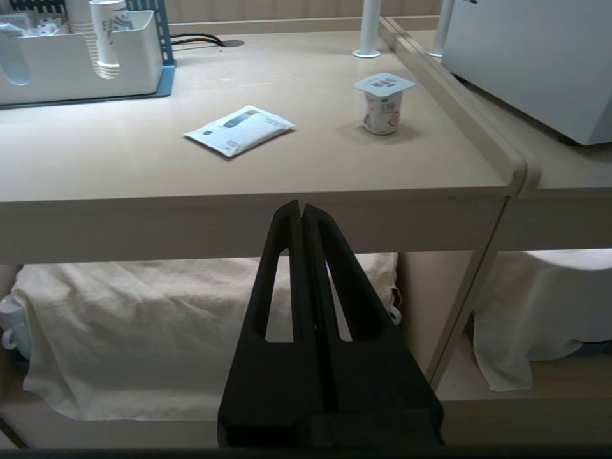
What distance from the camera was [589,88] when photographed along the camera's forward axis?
0.518 meters

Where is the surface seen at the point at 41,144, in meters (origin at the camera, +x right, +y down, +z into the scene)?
(-0.364, -0.117, 0.540)

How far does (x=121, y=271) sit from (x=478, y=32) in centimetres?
73.8

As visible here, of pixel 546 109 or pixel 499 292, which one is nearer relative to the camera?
pixel 546 109

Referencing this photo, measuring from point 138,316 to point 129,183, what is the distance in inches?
14.66

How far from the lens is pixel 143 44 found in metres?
0.625

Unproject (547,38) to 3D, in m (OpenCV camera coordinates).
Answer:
(0.301, -0.240, 0.559)

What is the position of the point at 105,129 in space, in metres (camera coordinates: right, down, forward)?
(-0.291, -0.144, 0.579)

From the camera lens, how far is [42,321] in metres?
0.729

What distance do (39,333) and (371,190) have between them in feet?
2.216

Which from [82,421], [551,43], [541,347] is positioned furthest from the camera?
[541,347]

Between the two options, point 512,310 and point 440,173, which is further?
point 512,310

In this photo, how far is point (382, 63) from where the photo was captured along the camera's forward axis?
82.2 centimetres

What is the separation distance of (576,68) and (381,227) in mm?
298

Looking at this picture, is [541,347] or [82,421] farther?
[541,347]

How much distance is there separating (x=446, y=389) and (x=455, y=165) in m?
0.512

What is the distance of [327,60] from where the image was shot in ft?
2.742

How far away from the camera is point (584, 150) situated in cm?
55.9

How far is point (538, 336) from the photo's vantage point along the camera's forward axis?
0.829 metres

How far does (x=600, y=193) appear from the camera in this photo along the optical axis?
500 millimetres

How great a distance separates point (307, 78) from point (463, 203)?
389mm

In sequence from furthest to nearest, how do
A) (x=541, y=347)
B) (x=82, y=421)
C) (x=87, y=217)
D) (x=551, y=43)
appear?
(x=541, y=347) > (x=82, y=421) > (x=551, y=43) > (x=87, y=217)

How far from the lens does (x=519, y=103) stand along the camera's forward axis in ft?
2.028
